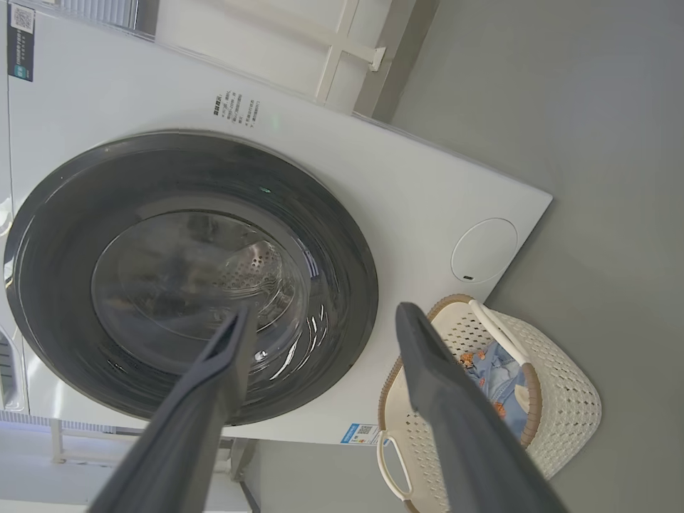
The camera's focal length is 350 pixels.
Operator: Let me know the depth of the surface at (26, 106). Answer in centimetres.
Robot: Roughly 31.7 centimetres.
Operator: Tell me how far it is between the surface at (26, 106) and the surface at (675, 348). Answer in centimetres.
Robot: Roughly 68.8 centimetres.
Operator: Which is closer to the camera if you compare the surface at (675, 348) and the surface at (442, 250)?
Robot: The surface at (675, 348).
Operator: Find which of the surface at (556, 256) and the surface at (645, 447) lies farther from the camera.
Robot: The surface at (556, 256).
Operator: camera to the surface at (327, 374) distance pls
Answer in centimetres.
Robot: Roughly 53.4 centimetres.
Operator: Estimate how far from the lens the surface at (516, 138) is. Answer in centimetres.
Robot: Roughly 61.4 centimetres.
Operator: What's the straight distance from the surface at (327, 374) over to the surface at (516, 138)? Answer in centimetres.
Robot: Roughly 50.3 centimetres.
Operator: Now find how far the surface at (645, 447) is from the surface at (556, 256). Answer in centimetres.
Robot: Roughly 23.8 centimetres.
